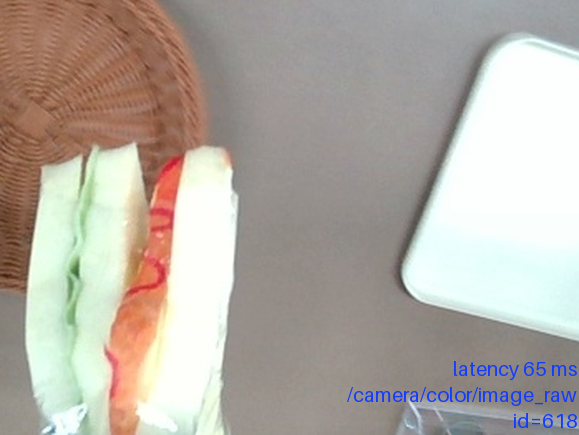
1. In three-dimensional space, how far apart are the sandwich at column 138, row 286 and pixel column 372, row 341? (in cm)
55.7 centimetres or so.
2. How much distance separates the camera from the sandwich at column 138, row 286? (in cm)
14.5 centimetres or so.
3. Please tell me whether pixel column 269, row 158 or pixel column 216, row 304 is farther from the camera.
Pixel column 269, row 158 is further away.
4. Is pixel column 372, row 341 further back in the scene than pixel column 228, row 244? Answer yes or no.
yes
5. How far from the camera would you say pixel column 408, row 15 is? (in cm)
Somewhere near 58.0 centimetres.
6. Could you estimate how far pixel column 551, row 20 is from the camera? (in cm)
The depth is 60.4 centimetres.
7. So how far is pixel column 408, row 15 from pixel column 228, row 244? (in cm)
They're about 47.3 centimetres apart.
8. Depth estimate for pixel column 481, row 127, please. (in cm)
Pixel column 481, row 127 sits about 62.2 centimetres away.
